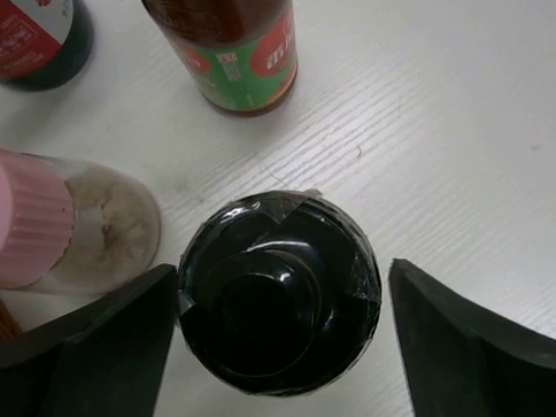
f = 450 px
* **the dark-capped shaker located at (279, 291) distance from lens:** 10.2 centimetres
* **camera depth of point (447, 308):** 9.7 centimetres
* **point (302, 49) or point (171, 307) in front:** point (171, 307)
